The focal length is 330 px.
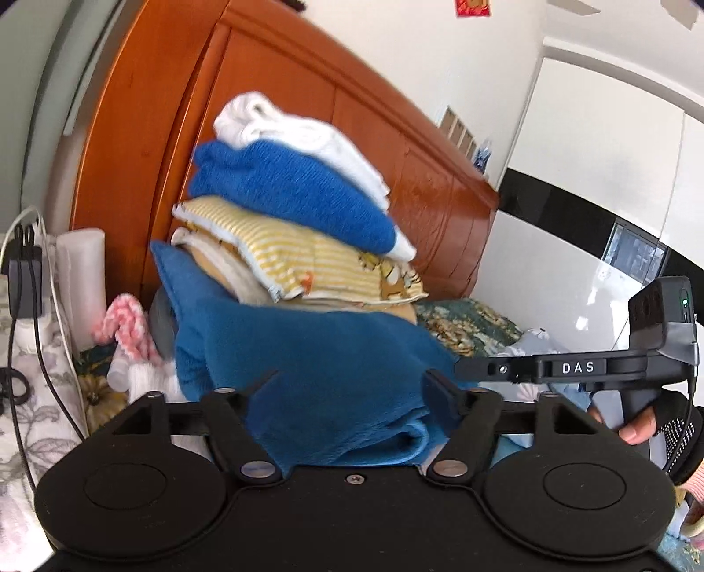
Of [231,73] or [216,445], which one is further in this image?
[231,73]

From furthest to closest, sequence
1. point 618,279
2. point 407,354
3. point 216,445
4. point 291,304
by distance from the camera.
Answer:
point 618,279
point 291,304
point 407,354
point 216,445

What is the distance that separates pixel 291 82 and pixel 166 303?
0.437 metres

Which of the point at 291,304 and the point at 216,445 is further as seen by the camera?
the point at 291,304

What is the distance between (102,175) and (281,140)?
0.920 ft

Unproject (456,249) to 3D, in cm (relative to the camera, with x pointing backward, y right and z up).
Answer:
(-134.3, 42.0, 18.8)

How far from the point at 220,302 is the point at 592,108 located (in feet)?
7.706

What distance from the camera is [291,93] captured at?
51.2 cm

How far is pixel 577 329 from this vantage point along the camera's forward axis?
5.253ft

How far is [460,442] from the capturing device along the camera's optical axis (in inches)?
2.88

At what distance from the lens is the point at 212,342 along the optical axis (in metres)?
0.204

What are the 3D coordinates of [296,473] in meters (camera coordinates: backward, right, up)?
(-0.062, -0.013, -0.038)

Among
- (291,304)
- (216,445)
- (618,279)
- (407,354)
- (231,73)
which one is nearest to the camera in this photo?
(216,445)

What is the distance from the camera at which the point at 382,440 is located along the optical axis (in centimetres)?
20.6

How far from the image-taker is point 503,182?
6.138 ft

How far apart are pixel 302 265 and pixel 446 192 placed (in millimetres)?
905

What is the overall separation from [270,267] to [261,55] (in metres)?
0.412

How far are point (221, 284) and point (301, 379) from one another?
196 millimetres

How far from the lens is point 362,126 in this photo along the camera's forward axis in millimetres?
681

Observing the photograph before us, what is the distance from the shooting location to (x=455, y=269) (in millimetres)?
1424

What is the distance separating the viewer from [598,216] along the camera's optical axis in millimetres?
1514

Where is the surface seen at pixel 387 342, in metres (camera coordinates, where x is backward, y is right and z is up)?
(-0.293, 0.027, -0.044)

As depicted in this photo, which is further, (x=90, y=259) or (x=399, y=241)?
(x=399, y=241)
